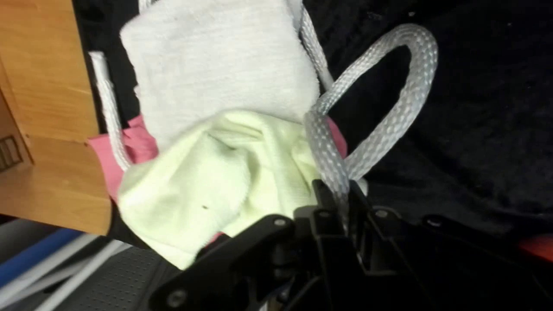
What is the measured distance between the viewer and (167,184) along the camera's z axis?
0.942ft

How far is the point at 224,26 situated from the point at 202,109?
68mm

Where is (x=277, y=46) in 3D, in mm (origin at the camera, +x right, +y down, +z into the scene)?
(0, -82, 233)

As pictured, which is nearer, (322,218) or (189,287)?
(189,287)

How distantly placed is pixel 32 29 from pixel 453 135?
45.1 cm

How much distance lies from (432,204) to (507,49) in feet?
0.514

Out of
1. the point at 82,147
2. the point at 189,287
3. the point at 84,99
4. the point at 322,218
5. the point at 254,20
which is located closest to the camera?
the point at 189,287

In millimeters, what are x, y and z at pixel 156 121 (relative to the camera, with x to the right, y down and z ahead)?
(-111, -33, 289)

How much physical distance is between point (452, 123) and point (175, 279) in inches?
11.17

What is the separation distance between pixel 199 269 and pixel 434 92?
0.266 m

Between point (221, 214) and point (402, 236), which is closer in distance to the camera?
point (402, 236)

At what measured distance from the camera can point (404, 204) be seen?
33.6 cm

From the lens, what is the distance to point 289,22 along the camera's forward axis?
0.229m

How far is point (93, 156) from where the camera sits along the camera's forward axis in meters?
0.406

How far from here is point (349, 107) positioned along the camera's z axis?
30.4cm

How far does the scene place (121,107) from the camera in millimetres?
358

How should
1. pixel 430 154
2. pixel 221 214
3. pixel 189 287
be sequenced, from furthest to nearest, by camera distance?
pixel 430 154 → pixel 221 214 → pixel 189 287

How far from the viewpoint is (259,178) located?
26.4 cm

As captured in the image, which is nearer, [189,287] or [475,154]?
[189,287]

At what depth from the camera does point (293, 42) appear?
231 mm

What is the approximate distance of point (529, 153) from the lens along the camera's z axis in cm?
28.7

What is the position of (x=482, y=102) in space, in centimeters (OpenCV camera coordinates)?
(18.0, -4.8, 27.8)

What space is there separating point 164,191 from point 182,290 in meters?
0.219
